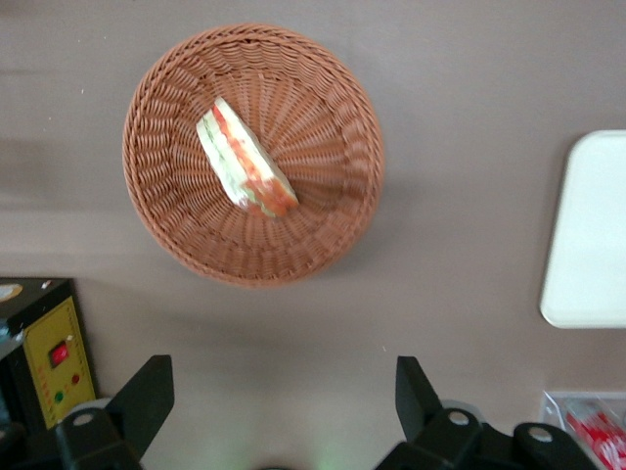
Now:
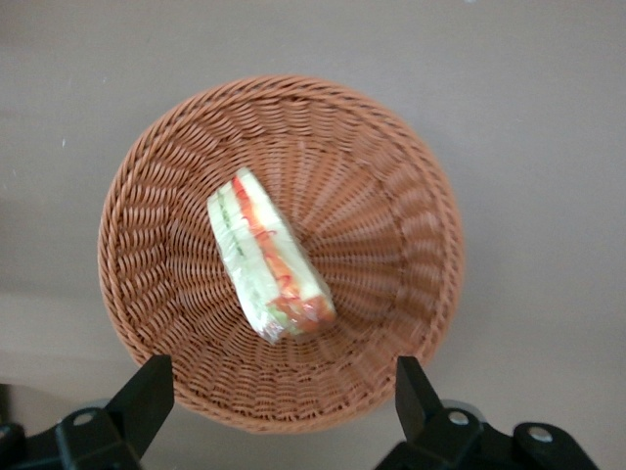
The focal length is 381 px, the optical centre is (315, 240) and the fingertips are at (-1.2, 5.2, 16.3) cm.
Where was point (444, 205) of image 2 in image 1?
[366, 113]
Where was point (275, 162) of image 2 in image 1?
[243, 91]
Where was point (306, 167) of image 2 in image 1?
[267, 93]
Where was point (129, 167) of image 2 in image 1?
[136, 105]
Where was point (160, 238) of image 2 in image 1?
[166, 157]
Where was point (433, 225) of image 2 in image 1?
[360, 129]
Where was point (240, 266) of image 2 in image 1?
[222, 166]
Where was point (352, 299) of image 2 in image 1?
[311, 191]
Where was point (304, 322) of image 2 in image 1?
[270, 202]
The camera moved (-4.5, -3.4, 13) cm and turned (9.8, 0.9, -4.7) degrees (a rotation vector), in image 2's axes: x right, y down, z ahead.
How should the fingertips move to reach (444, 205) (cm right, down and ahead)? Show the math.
In image 1: (366, 113)
Lens distortion: small
Without the rotation = (366, 113) rotated by (-9.8, -0.9, 4.7) degrees = (365, 186)
Shift in x = 365 - 444 = -79 px
Pixels from centre = 365 - 315 = 50 px
Depth = (focal length × move right - pixels from centre × move ahead) / shift = (381 × (-4.5) - 50 × 13) / (-79) = (-1714.5 - 650) / (-79) = -2364.5 / (-79) = 29.9 cm
Right of the camera = (x - centre x) × depth / focal length = (444 - 315) × 29.9 / 381 = 10.1 cm
Down from the camera = (y - centre y) × depth / focal length = (205 - 240) × 29.9 / 381 = -2.7 cm
Offset = (right, down, depth) - fingertips = (10.1, -2.7, 29.9) - (-1.2, 5.2, 16.3) = (11.3, -7.9, 13.6) cm
Would the fingertips close on that exact spot? no
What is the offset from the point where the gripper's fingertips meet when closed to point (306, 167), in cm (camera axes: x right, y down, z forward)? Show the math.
In image 1: (267, 93)
Lens distortion: small
Without the rotation = (267, 93) rotated by (-9.8, -0.9, 4.7) degrees = (272, 160)
Shift in x = 272 - 306 = -34 px
Pixels from centre = 272 - 315 = -43 px
Depth = (focal length × move right - pixels from centre × move ahead) / shift = (381 × (-4.5) - (-43) × 13) / (-34) = (-1714.5 - (-559)) / (-34) = -1155.5 / (-34) = 34.0 cm
Right of the camera = (x - centre x) × depth / focal length = (306 - 315) × 34.0 / 381 = -0.8 cm
Down from the camera = (y - centre y) × depth / focal length = (167 - 240) × 34.0 / 381 = -6.5 cm
Offset = (right, down, depth) - fingertips = (-0.8, -6.5, 34.0) - (-1.2, 5.2, 16.3) = (0.4, -11.7, 17.7) cm
Would the fingertips close on that exact spot? no
